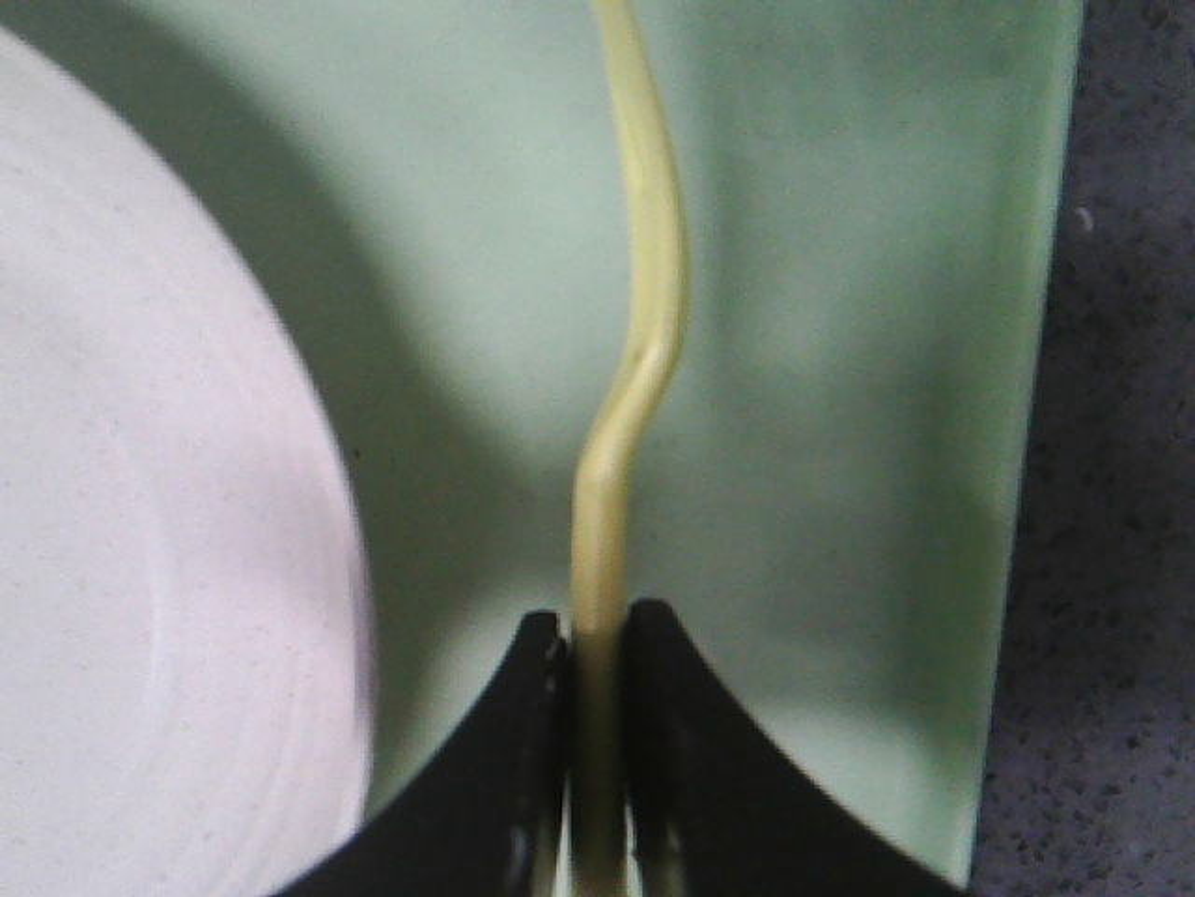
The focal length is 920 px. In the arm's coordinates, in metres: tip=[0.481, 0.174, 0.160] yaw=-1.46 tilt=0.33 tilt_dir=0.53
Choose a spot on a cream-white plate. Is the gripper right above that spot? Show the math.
Cream-white plate: at (189, 673)
Where the gripper would land: (615, 679)
Error right in the picture ≈ -0.073 m
Error up in the picture ≈ -0.009 m
Picture right, in the arm's axes = (cos(yaw), sin(yaw)) = (cos(-1.46), sin(-1.46)) = (0.111, -0.994)
Picture up, in the arm's axes = (-sin(yaw), cos(yaw)) = (0.994, 0.111)
Move = error right × picture right + error up × picture up = -0.073 × (0.111, -0.994) + (-0.009) × (0.994, 0.111) = (-0.017, 0.072) m
Target = tip + move = (0.481, 0.174) + (-0.017, 0.072) = (0.464, 0.246) m
Distance to move = √((-0.017)² + 0.072²) = 0.074 m
Lined up (within 0.02 m)? 0.074 ≥ 0.02, so no
